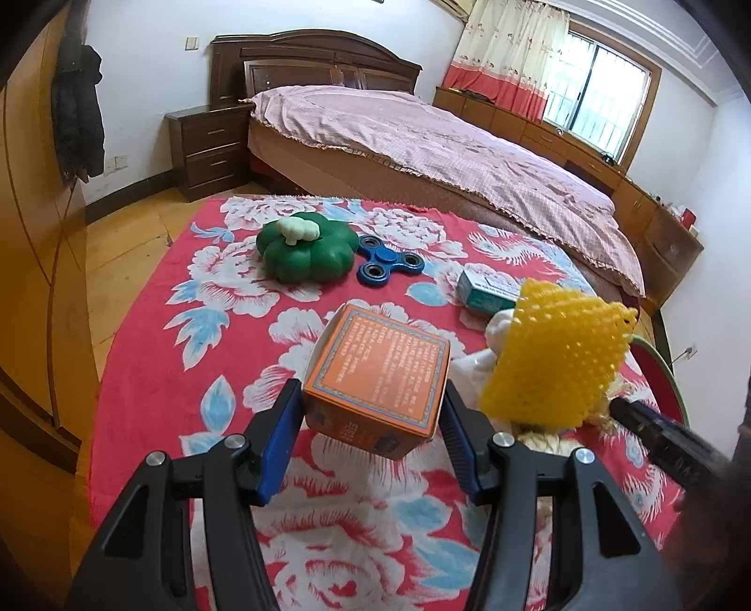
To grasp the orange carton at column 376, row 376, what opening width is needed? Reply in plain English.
I'd estimate 49 mm.

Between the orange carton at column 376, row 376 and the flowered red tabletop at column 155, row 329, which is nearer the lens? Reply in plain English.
I'd say the orange carton.

